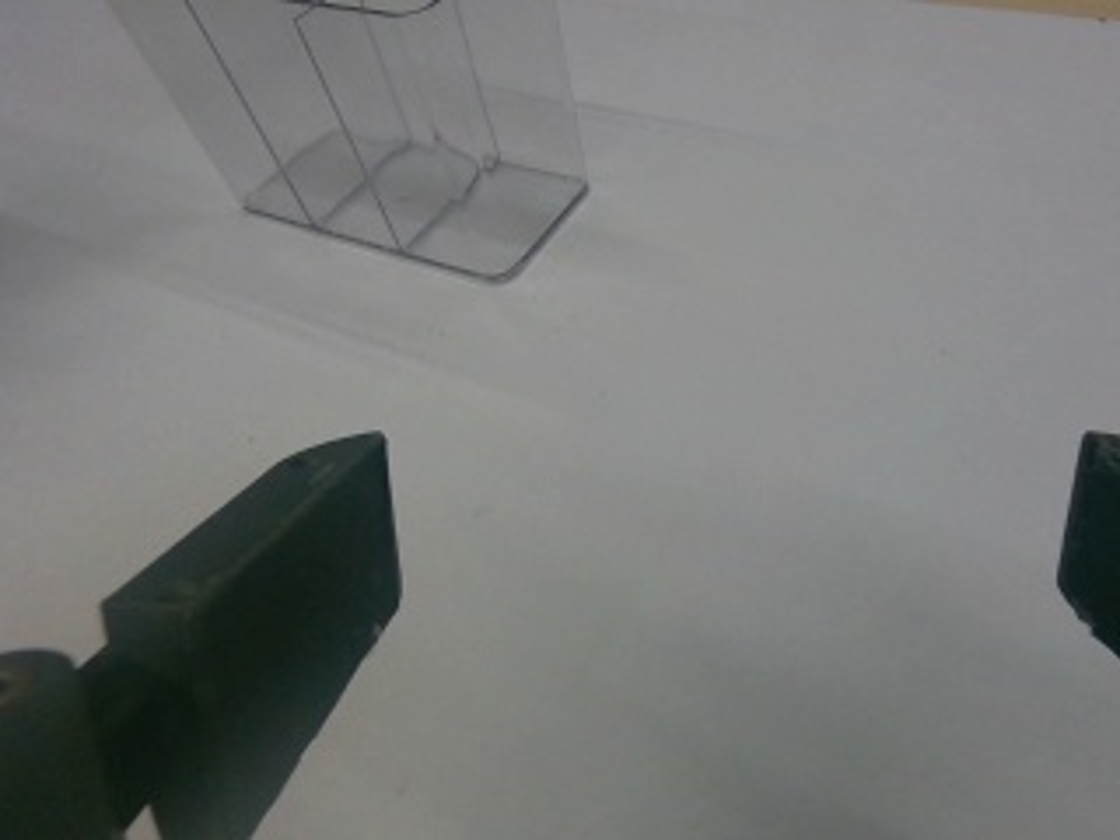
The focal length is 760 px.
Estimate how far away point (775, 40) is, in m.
0.327
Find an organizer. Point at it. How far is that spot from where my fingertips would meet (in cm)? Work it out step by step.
Where the fingertips would meet: pixel (716, 463), depth ~ 11.2 cm
Organizer: pixel (376, 110), depth ~ 20.6 cm
Forward = object depth - fingertip depth = 20.6 - 11.2 = 9.4 cm
Right of the fingertips ~ -8.5 cm
Down from the fingertips ~ -9.1 cm
Distance = sqrt(forward**2 + right**2 + down**2) = sqrt(9.4**2 + (-8.5)**2 + (-9.1)**2) = 15.6 cm
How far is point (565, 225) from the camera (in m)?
0.263
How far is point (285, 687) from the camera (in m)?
0.070
